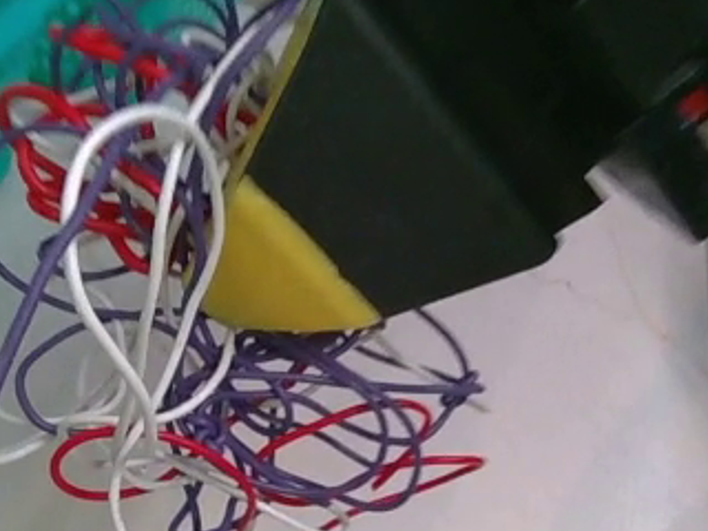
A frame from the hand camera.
1. So how far away from us is the spot at (7, 288) in this picture?
1) 58.7 centimetres
2) 36.7 centimetres
2)
2. Next: the spot at (60, 344) or the spot at (233, 443), which is closer to the camera?
1) the spot at (233, 443)
2) the spot at (60, 344)
1)
3. I need the actual distance from the spot at (60, 344) to the spot at (43, 377), not the on-screen one.
1.8 centimetres
